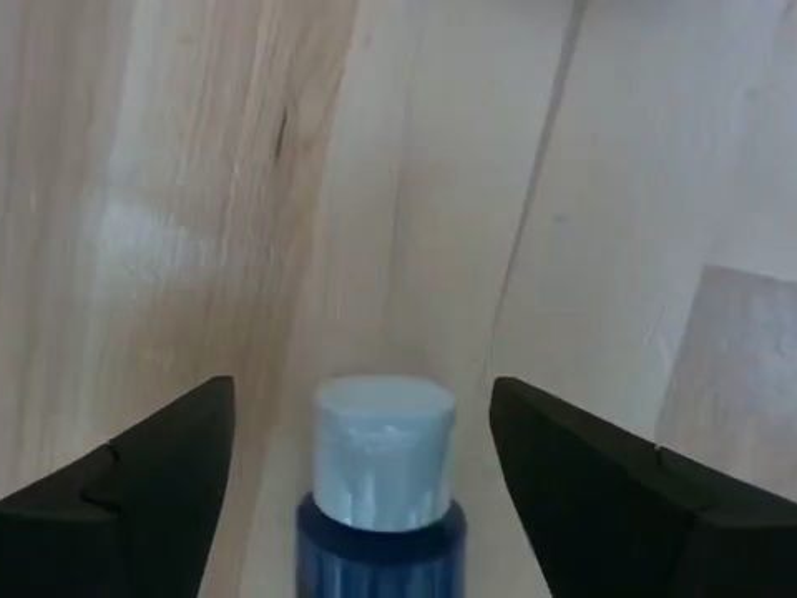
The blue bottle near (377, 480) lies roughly 2 centimetres from the fingertips.
